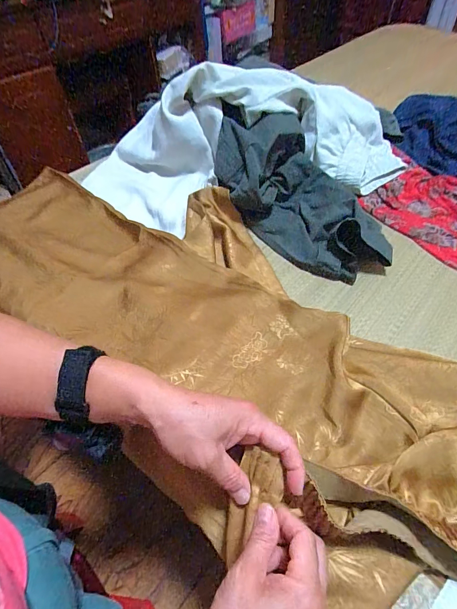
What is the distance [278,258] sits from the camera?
529mm

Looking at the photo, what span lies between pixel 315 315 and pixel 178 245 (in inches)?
9.22

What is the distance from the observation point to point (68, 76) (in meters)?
1.160

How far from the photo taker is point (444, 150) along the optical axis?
702 mm

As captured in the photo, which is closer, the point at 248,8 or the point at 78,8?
the point at 78,8

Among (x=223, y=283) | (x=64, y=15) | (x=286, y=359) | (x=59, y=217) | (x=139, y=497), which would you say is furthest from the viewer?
(x=64, y=15)

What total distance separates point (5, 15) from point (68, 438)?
1.152 metres

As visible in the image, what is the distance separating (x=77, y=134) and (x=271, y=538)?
4.528 ft

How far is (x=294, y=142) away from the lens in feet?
1.923

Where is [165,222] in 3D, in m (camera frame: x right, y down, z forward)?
(-0.102, -0.133, 0.566)

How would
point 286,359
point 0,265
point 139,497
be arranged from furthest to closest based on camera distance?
point 139,497 → point 0,265 → point 286,359

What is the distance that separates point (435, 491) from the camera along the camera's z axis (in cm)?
29.2

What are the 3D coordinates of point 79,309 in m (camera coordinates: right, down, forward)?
(-0.205, 0.009, 0.473)

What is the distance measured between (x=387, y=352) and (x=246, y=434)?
0.223m

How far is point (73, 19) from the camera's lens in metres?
1.109

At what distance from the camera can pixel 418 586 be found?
26.3cm

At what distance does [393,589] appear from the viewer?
0.256 metres

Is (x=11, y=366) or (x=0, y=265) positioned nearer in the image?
(x=11, y=366)

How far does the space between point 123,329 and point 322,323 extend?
0.257 metres

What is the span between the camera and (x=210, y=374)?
39.0 centimetres

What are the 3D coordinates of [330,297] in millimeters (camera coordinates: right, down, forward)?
(147, -9, 476)

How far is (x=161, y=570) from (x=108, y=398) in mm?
602

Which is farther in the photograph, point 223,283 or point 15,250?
point 15,250
